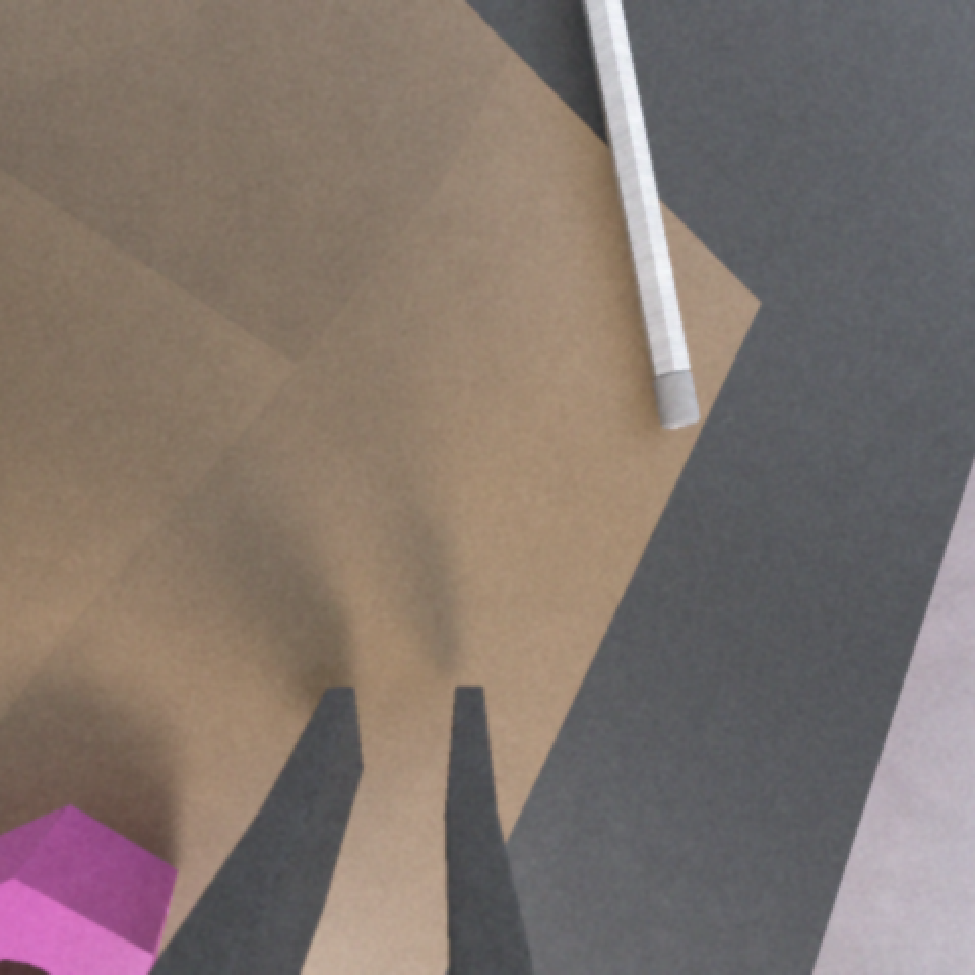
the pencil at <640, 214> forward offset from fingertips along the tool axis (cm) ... 7.0
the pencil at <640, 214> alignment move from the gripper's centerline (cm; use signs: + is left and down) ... [-5.6, -10.3]
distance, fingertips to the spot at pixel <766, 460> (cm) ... 13.0
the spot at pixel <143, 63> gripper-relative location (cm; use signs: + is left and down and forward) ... [+5.3, -12.4, +4.1]
